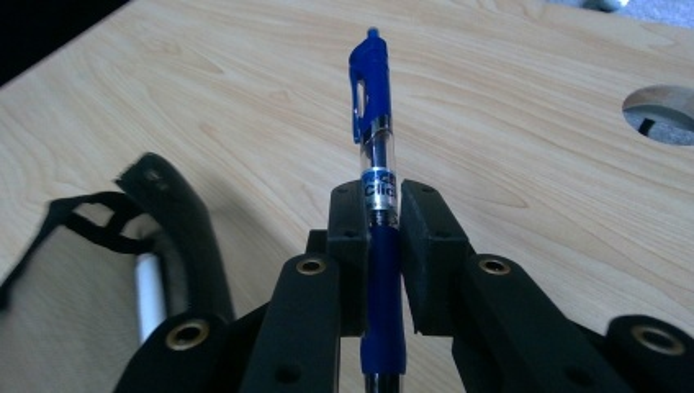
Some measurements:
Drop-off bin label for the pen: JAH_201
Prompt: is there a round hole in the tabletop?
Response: Yes, on the right

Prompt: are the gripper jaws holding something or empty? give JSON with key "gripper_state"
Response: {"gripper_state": "holding something"}

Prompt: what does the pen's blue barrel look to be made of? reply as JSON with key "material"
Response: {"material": "plastic"}

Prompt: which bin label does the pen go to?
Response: JAH_201

Prompt: Please tell me whether pixel x=79, y=102 or pixel x=655, y=264 is farther from the camera.
Response: pixel x=79, y=102

